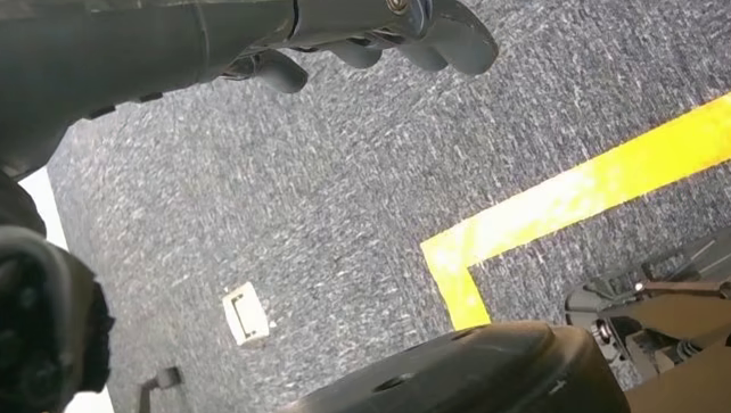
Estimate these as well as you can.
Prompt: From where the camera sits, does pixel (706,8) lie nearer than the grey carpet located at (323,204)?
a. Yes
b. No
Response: a

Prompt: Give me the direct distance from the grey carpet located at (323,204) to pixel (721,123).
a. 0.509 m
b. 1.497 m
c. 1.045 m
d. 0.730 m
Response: a

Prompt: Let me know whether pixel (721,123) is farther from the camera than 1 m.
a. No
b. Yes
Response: a

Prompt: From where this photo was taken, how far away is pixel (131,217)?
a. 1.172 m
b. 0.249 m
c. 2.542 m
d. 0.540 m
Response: a

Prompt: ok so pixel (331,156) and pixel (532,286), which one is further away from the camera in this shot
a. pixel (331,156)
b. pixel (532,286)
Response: a

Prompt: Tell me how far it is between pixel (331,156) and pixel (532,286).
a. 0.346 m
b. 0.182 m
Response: a

